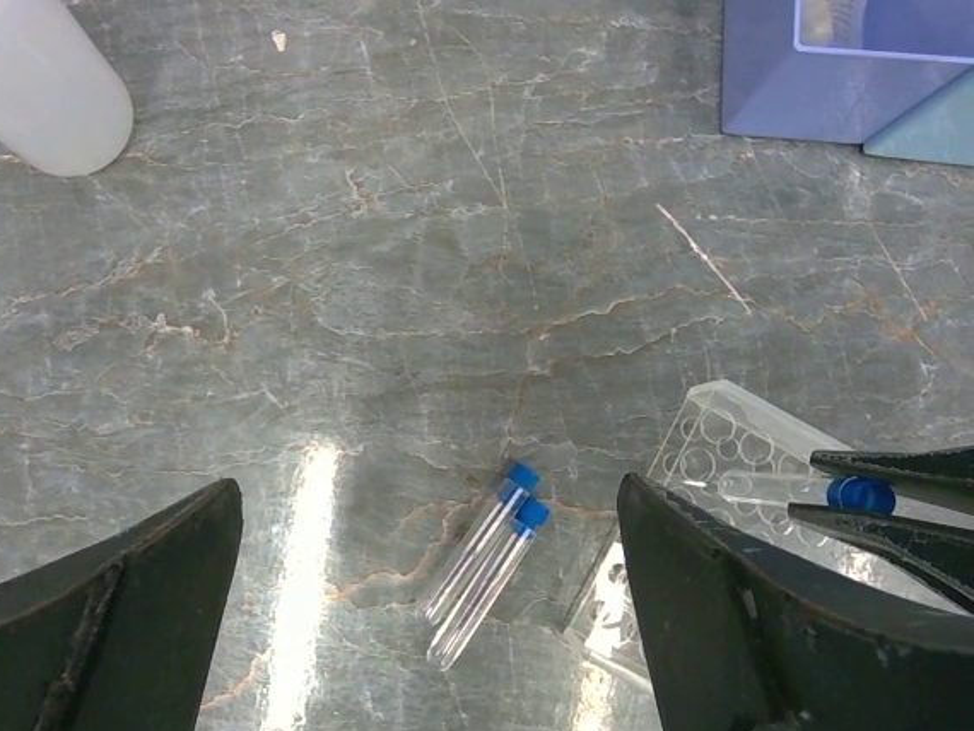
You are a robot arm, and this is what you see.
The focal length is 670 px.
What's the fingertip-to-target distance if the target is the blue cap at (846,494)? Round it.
6 in
